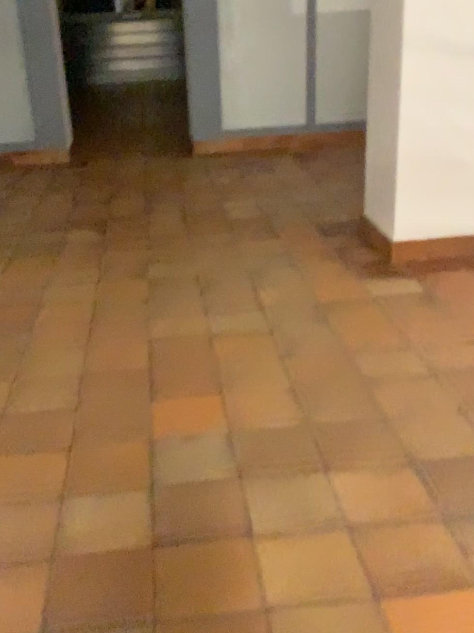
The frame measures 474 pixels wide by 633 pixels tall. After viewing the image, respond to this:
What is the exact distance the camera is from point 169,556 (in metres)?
1.98

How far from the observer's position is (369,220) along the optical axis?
4.13 m

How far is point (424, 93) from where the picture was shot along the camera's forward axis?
11.8 ft

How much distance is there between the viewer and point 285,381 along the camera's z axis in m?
2.82

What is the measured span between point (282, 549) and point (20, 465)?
88cm

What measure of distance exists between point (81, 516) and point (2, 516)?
0.74 feet

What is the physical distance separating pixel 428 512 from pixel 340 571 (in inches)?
13.4

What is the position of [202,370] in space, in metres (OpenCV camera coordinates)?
(-0.13, 0.20, 2.91)

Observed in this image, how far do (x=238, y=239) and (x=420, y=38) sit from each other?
4.87 feet

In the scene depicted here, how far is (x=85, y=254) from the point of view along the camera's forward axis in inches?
166

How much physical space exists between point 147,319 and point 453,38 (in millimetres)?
1914

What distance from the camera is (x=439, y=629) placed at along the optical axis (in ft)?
5.69

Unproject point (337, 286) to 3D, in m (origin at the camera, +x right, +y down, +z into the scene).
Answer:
(0.48, -0.14, 3.67)

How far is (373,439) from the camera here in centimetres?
245

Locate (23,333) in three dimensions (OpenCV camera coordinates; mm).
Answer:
(-917, 75, 3277)

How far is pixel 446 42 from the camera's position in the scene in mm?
3510

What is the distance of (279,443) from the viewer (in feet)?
8.01

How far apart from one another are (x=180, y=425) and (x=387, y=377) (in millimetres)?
796
